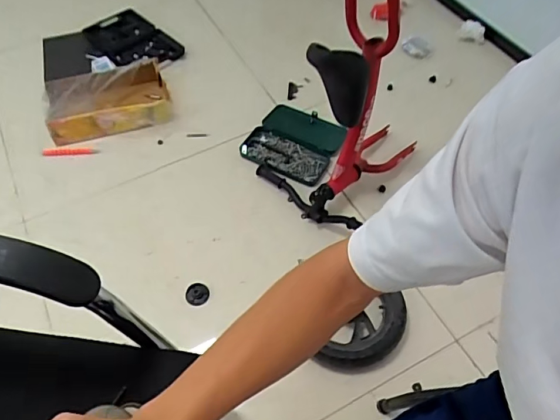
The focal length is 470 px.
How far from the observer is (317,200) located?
1.168 m

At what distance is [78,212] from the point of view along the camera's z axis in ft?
4.069

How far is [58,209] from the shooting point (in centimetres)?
127.4

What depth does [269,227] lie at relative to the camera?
1.230 metres

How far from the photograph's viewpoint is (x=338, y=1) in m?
2.006

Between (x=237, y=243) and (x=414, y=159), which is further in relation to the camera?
(x=414, y=159)

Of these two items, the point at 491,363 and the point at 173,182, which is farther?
the point at 173,182

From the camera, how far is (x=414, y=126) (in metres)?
1.412

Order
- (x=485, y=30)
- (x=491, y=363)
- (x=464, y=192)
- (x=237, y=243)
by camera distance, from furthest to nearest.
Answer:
(x=485, y=30)
(x=237, y=243)
(x=491, y=363)
(x=464, y=192)

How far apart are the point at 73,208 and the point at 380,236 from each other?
1083 mm

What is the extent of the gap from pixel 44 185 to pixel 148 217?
0.340m

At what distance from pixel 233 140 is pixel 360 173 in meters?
0.398

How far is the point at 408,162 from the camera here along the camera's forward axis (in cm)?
135.1

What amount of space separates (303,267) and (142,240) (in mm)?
815

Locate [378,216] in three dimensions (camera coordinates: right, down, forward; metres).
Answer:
(0.086, 0.006, 0.409)

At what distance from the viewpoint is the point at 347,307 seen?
0.435 meters

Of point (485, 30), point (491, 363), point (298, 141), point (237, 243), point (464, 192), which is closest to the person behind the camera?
point (464, 192)

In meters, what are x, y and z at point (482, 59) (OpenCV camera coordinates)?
(0.715, -0.532, 1.657)

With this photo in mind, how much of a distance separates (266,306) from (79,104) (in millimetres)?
1144

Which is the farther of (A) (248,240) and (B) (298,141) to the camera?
(B) (298,141)

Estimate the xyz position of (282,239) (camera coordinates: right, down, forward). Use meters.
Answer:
(0.007, 0.077, 1.213)

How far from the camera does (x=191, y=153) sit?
1374 millimetres

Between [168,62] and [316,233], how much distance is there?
0.819m
